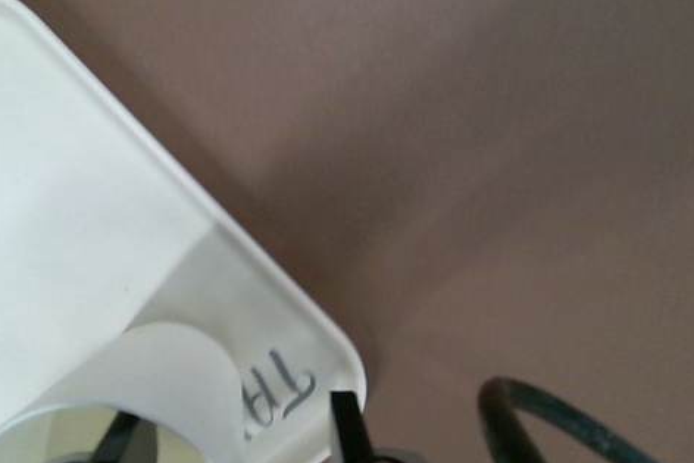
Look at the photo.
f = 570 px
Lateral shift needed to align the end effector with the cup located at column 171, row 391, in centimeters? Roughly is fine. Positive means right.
-2
